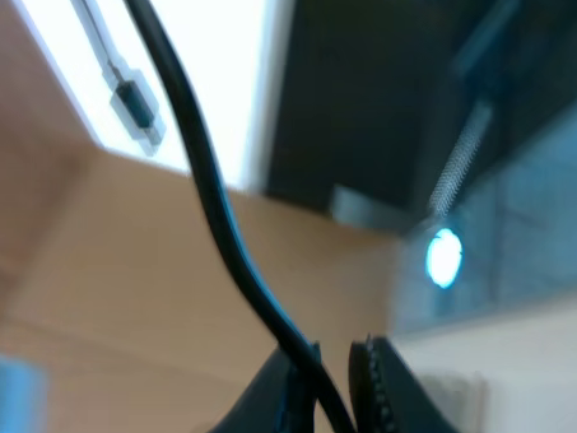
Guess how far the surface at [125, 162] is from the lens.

1.029 meters

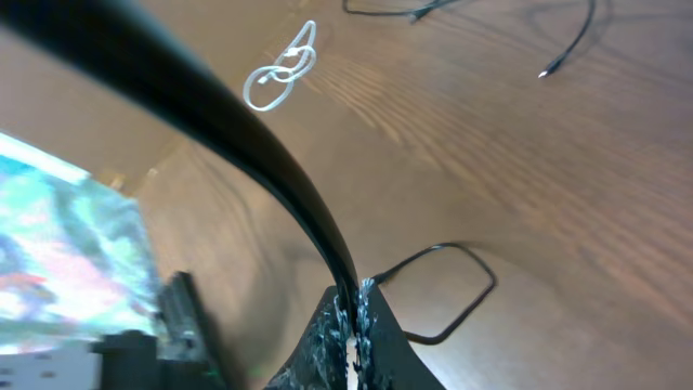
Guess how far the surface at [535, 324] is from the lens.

0.318 meters

